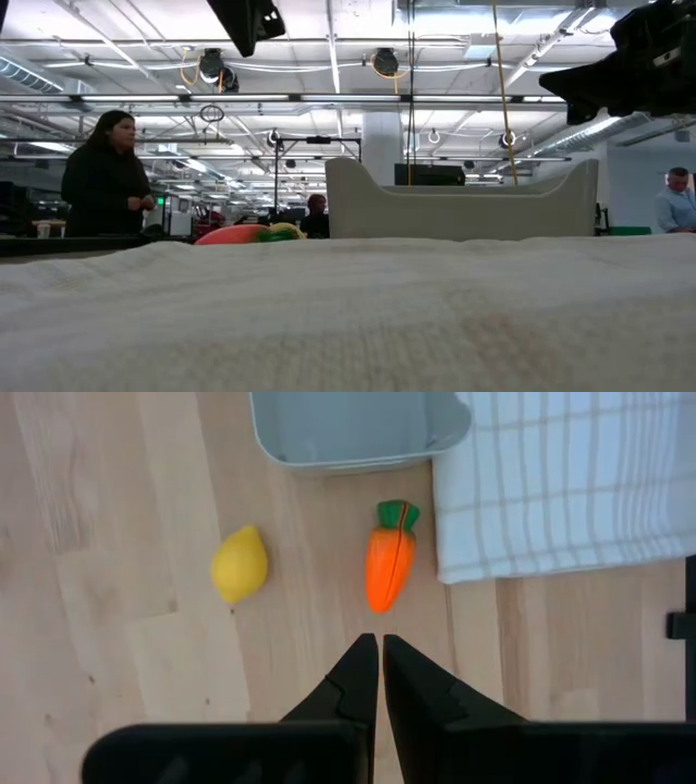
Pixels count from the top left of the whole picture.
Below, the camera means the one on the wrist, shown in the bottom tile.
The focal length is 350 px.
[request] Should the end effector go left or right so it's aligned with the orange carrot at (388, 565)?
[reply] Right
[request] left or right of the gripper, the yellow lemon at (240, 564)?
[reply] Left
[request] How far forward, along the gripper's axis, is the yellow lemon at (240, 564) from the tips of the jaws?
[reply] 15.7 cm
